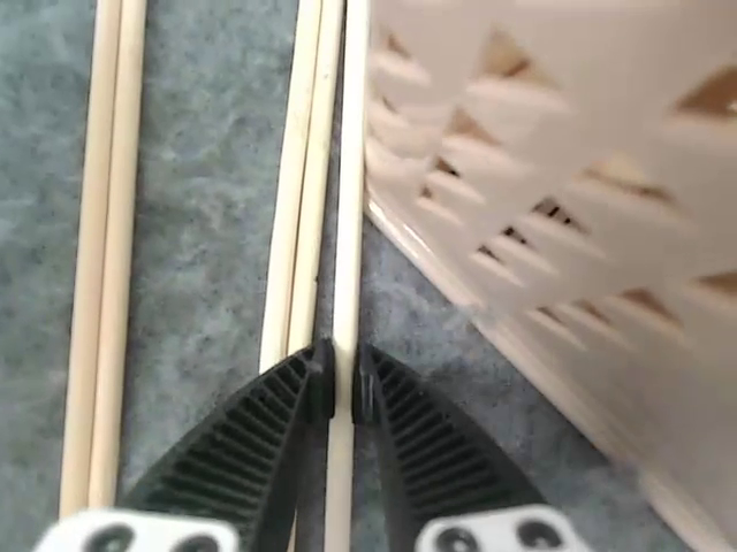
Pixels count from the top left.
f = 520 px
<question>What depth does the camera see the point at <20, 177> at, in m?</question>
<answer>0.141</answer>
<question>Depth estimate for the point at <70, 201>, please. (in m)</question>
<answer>0.140</answer>
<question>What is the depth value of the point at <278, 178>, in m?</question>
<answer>0.147</answer>
